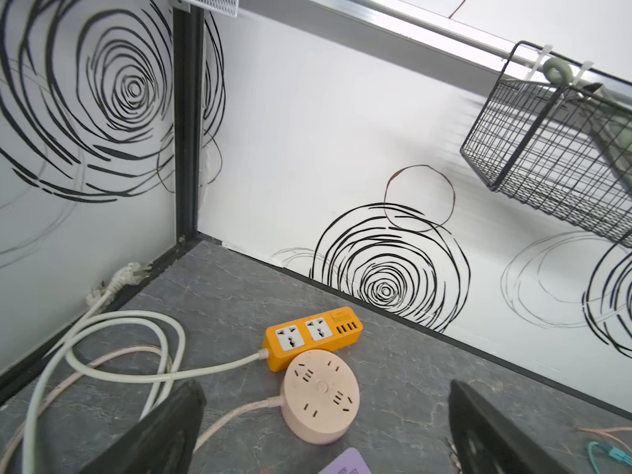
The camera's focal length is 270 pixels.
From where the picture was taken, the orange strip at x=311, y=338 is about 0.39 meters away.
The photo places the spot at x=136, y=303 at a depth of 0.39 meters.
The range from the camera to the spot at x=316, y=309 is 0.48 meters.
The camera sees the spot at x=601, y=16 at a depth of 0.30 meters.
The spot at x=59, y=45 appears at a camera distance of 0.28 meters.
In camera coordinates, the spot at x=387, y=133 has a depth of 0.43 meters.
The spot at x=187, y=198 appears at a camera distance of 0.53 meters.
